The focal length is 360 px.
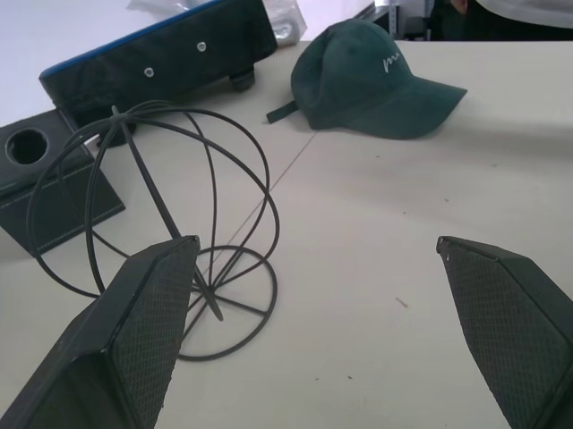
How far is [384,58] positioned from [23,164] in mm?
472

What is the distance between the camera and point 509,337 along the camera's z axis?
0.235 ft

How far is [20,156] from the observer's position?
17.34 inches

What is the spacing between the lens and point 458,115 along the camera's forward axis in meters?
0.48

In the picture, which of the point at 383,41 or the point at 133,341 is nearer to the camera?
the point at 133,341

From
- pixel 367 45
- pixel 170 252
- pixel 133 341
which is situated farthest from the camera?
pixel 367 45

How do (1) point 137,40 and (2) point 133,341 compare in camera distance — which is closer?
(2) point 133,341

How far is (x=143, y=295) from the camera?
0.07 meters

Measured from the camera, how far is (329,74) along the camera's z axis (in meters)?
0.48

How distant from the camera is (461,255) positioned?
90 millimetres

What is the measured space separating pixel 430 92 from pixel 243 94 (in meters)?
0.32

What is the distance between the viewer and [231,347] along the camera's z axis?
289 millimetres

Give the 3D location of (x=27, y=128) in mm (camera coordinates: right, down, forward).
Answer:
(-346, -120, 471)

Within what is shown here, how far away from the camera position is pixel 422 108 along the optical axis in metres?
0.47

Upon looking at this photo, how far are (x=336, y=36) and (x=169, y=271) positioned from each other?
0.51 metres

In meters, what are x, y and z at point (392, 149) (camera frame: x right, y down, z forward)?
(0.136, -0.086, 0.450)

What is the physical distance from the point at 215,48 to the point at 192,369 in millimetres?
477

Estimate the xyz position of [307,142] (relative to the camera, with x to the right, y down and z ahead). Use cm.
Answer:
(3.0, -10.4, 49.3)

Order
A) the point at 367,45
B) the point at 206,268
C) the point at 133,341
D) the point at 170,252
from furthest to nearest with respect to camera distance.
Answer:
the point at 367,45 > the point at 206,268 > the point at 170,252 > the point at 133,341

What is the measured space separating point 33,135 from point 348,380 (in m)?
0.49

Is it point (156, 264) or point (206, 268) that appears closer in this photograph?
point (156, 264)

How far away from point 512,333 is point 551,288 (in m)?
0.01

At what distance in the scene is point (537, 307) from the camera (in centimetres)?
6.4
